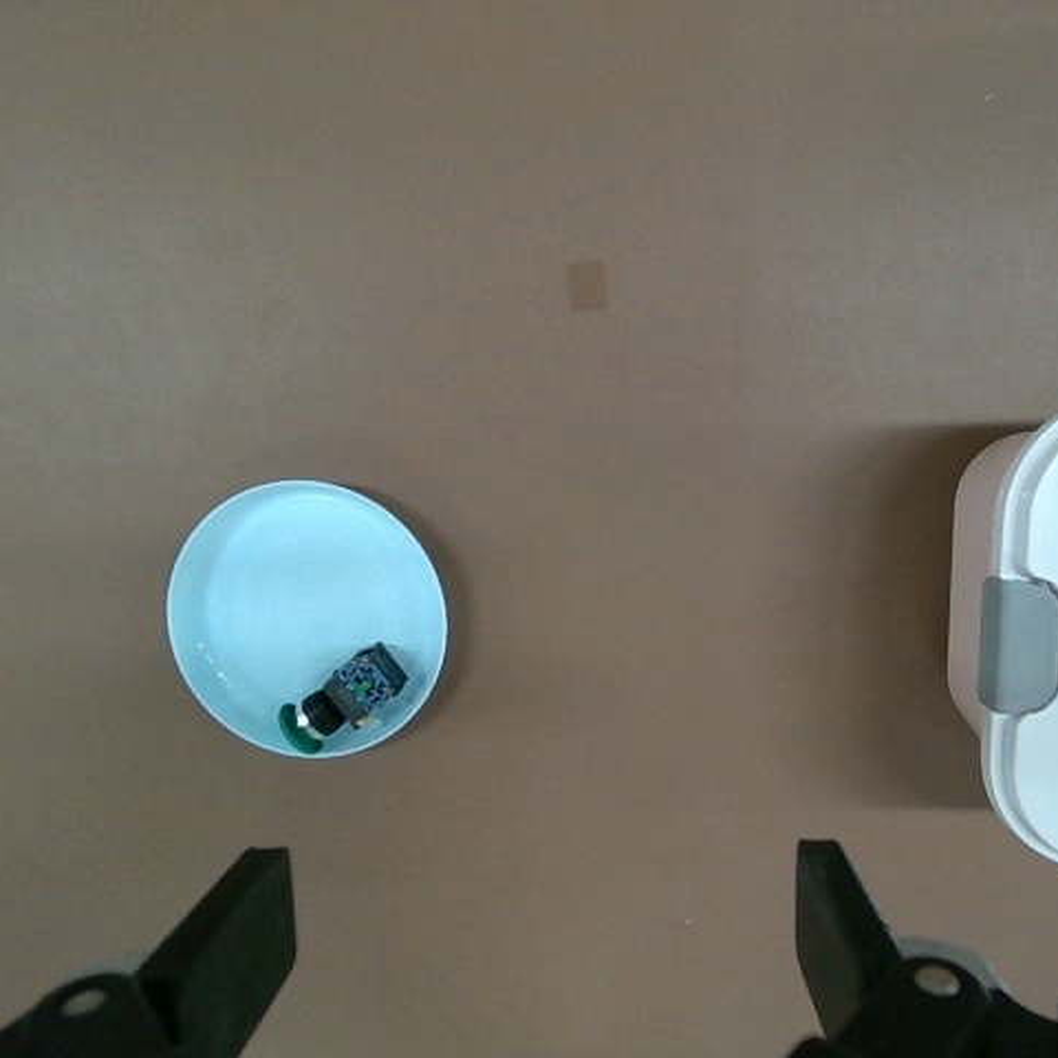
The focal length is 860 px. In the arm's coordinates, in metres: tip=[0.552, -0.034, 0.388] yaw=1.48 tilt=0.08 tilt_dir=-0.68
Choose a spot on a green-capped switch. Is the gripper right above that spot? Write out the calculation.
Green-capped switch: at (351, 695)
Going straight down, the gripper lands at: (616, 539)
Offset right in the image ≈ -0.169 m
Offset up in the image ≈ -0.094 m
Image right, in the arm's axes = (cos(yaw), sin(yaw)) = (cos(1.48), sin(1.48)) = (0.091, 0.996)
Image up, in the arm's axes = (-sin(yaw), cos(yaw)) = (-0.996, 0.091)
Move = offset right · image right + offset up · image up = -0.169 · (0.091, 0.996) + (-0.094) · (-0.996, 0.091) = (0.078, -0.177) m
New position = tip + move = (0.552, -0.034) + (0.078, -0.177) = (0.630, -0.211) m
Length of the move = √(0.078² + (-0.177)²) = 0.193 m
Lined up (within 0.02 m)? 0.193 ≥ 0.02, so no
